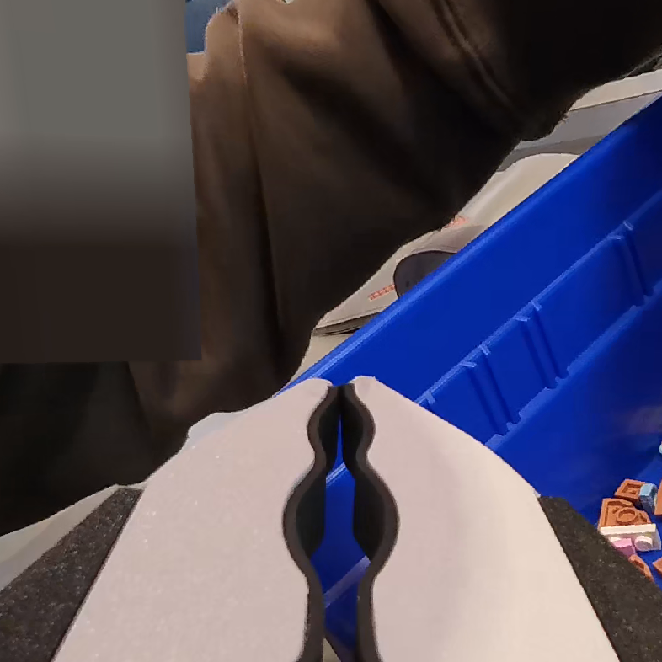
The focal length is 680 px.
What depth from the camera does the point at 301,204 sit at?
0.816 ft

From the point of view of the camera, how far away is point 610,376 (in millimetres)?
217

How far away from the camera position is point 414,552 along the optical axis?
83 millimetres

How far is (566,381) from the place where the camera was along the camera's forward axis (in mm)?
209

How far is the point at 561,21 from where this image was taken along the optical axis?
213 millimetres

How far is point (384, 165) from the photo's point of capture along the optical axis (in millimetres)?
244

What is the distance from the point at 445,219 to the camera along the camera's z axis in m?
0.263

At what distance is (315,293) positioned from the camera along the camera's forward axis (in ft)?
0.889
